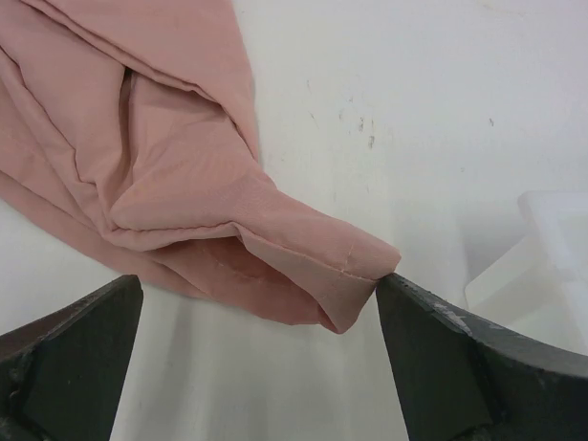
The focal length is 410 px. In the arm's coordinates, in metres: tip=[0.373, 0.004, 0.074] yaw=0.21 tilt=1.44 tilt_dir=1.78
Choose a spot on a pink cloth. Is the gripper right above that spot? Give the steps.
Pink cloth: at (76, 99)
Going straight down, the gripper lands at: (258, 337)
Gap right in the picture ≈ -0.098 m
Gap up in the picture ≈ 0.115 m
Picture right, in the arm's axes = (cos(yaw), sin(yaw)) = (cos(0.21), sin(0.21)) = (0.978, 0.208)
Picture up, in the arm's axes = (-sin(yaw), cos(yaw)) = (-0.208, 0.978)
Move = gap right × picture right + gap up × picture up = -0.098 × (0.978, 0.208) + 0.115 × (-0.208, 0.978) = (-0.120, 0.092) m
Target = tip + move = (0.373, 0.004) + (-0.120, 0.092) = (0.253, 0.096) m
Distance to move = √((-0.120)² + 0.092²) = 0.151 m
Lined up (within 0.02 m)? 0.151 ≥ 0.02, so no
